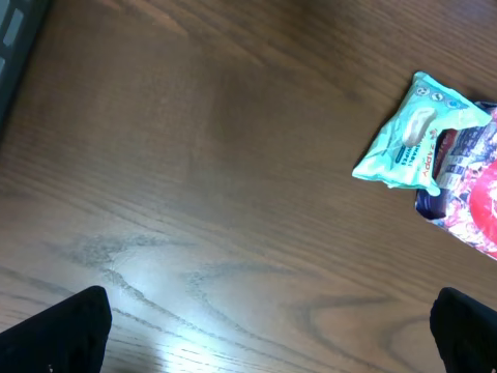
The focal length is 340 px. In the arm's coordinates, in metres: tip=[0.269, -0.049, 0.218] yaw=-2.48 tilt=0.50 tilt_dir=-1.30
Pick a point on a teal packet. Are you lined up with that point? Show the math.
Teal packet: pixel (437, 110)
Going straight down, the gripper lands at: (219, 222)
Error right in the image: about 0.200 m
Error up in the image: about 0.109 m
Image right, in the arm's axes = (cos(yaw), sin(yaw)) = (cos(-2.48), sin(-2.48)) = (-0.789, -0.614)
Image up, in the arm's axes = (-sin(yaw), cos(yaw)) = (0.614, -0.789)
Move = error right * image right + error up * image up = 0.200 * (-0.789, -0.614) + 0.109 * (0.614, -0.789) = (-0.091, -0.209) m
Goal = tip + move = (0.269, -0.049) + (-0.091, -0.209) = (0.178, -0.258) m
Length of the move = sqrt((-0.091)^2 + (-0.209)^2) = 0.228 m
Lined up (within 0.02 m)? 0.228 >= 0.02, so no
